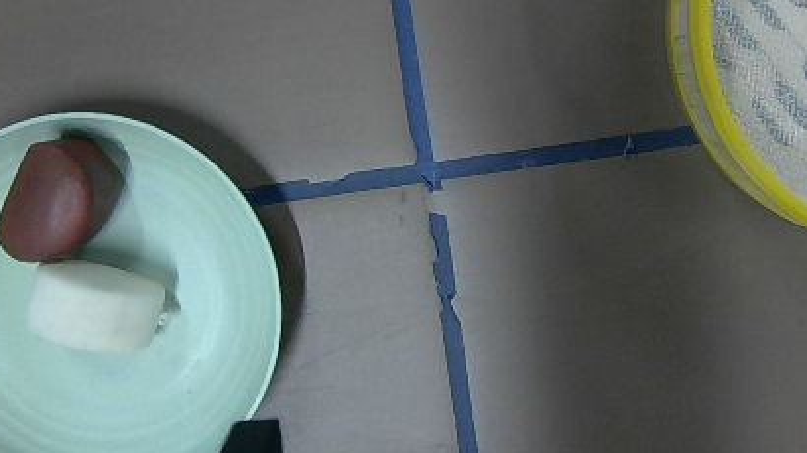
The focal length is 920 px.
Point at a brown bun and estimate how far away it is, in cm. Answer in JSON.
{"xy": [48, 197], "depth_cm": 45.8}
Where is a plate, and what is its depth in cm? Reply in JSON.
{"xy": [85, 416], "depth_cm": 49.6}
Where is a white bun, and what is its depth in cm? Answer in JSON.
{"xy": [97, 304], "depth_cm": 46.2}
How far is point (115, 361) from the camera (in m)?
0.495
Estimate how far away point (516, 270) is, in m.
0.492
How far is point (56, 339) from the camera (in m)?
0.465
